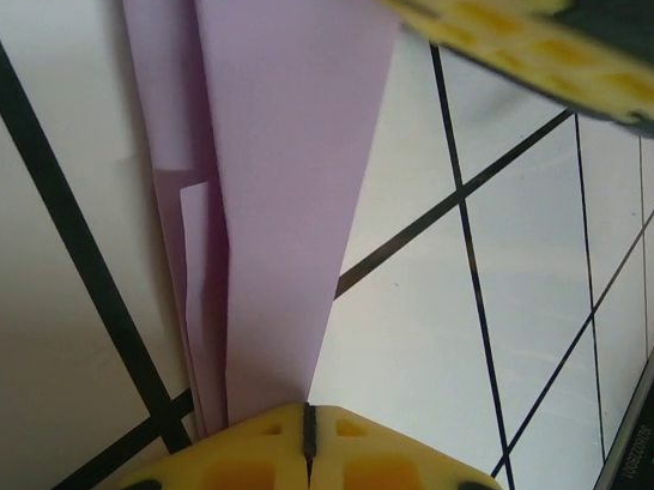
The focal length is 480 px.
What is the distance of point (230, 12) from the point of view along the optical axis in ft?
0.23

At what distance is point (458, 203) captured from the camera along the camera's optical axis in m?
0.14

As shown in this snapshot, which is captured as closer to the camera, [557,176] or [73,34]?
[73,34]

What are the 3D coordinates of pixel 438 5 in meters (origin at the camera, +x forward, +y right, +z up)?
(0.069, 0.016, 0.034)

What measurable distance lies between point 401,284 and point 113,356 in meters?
0.07

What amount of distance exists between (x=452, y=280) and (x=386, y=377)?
3.7 centimetres

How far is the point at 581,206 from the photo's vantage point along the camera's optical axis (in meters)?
0.21

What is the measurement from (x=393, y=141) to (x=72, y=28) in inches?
2.85

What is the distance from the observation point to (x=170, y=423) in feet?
0.25

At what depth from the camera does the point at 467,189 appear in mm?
141

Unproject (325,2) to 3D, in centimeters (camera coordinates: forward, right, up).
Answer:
(8.3, 0.0, 4.2)

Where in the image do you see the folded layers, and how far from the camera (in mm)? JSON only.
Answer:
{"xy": [282, 182], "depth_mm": 82}

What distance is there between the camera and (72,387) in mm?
65

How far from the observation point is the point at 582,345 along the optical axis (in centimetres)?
22.8

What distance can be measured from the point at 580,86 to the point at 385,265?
55 mm

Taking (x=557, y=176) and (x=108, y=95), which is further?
(x=557, y=176)

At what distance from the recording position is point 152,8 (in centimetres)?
6.7

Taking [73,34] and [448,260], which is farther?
[448,260]
